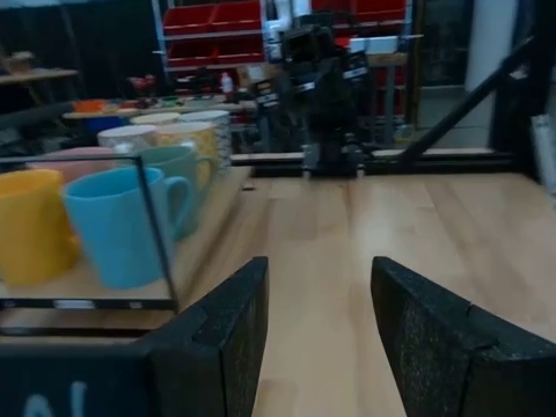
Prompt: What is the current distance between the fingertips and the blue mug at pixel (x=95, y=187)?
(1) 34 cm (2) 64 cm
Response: 1

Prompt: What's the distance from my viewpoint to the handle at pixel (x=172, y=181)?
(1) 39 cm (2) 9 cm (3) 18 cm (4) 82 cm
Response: 1

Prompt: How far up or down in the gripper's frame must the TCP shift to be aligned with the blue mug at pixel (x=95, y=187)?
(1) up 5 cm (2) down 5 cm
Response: 2

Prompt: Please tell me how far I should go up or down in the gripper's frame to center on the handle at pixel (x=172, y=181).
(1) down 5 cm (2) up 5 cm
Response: 1

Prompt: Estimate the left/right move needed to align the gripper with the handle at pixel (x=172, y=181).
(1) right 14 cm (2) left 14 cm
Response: 2

